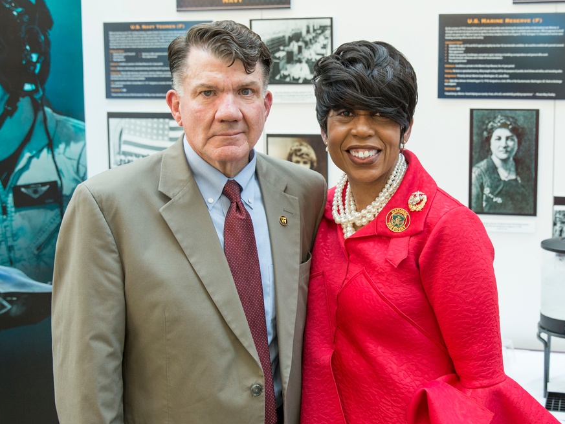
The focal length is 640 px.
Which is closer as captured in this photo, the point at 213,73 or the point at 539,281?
the point at 213,73

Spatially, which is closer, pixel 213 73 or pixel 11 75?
pixel 213 73

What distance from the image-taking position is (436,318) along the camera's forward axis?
193 cm

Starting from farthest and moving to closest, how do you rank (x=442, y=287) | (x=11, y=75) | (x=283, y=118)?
(x=283, y=118), (x=11, y=75), (x=442, y=287)

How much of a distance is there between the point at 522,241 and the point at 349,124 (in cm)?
209

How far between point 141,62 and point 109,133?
0.50m

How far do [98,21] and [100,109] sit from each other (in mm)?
569

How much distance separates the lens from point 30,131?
3411 millimetres

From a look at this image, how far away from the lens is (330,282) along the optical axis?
212 cm

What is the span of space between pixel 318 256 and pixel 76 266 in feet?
2.67

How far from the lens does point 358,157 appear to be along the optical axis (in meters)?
2.02

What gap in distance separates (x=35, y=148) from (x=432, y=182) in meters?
2.29

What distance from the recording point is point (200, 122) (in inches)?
80.1

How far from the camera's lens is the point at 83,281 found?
1.85 metres

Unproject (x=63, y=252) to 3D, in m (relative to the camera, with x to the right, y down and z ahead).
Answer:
(-0.66, 0.12, 1.93)

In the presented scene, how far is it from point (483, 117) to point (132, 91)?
7.21ft

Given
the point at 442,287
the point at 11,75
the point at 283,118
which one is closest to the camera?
the point at 442,287

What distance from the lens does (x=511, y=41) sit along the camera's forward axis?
358cm

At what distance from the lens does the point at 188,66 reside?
203 cm

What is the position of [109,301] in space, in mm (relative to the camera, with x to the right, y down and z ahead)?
(-509, 262, 1882)

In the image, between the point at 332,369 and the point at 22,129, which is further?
the point at 22,129

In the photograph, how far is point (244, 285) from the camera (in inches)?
80.4

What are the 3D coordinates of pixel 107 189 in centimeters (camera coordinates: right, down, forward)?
(-53, -7, 192)
